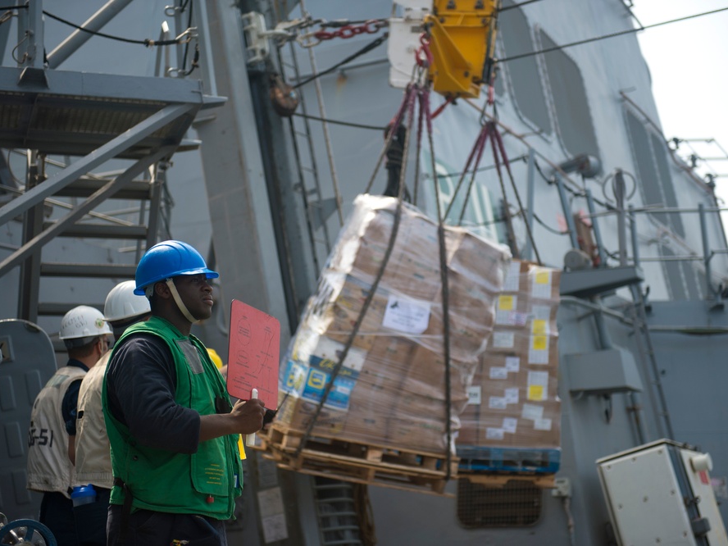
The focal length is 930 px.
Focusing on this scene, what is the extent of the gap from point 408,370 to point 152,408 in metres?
3.52

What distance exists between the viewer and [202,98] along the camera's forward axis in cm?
590

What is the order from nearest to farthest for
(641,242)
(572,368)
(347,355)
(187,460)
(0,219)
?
1. (187,460)
2. (0,219)
3. (347,355)
4. (572,368)
5. (641,242)

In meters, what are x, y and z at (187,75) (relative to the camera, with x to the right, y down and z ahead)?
(-1.18, -1.32, 6.24)

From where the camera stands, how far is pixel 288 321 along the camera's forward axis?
7.87 metres

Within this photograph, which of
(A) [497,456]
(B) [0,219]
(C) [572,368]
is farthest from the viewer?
(C) [572,368]

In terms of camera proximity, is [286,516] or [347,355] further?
[286,516]

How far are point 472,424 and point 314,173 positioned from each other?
2.94 meters

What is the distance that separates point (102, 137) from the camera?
632 centimetres

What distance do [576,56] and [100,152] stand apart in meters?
11.7

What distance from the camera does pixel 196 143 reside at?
699 cm

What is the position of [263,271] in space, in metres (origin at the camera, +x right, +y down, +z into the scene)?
(-0.80, -0.01, 7.49)

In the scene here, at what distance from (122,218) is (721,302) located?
7.04 m

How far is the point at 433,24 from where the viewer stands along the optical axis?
306 inches

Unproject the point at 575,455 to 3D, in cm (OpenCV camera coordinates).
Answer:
(181, 156, 794)

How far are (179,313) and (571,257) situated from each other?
724 cm

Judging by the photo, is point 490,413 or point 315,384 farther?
point 490,413

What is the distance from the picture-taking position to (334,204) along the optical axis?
9.61m

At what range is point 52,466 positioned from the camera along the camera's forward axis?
4.33m

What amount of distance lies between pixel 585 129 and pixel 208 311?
43.6ft

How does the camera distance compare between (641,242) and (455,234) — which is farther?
(641,242)

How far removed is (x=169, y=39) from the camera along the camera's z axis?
6.66 m

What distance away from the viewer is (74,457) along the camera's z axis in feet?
14.2
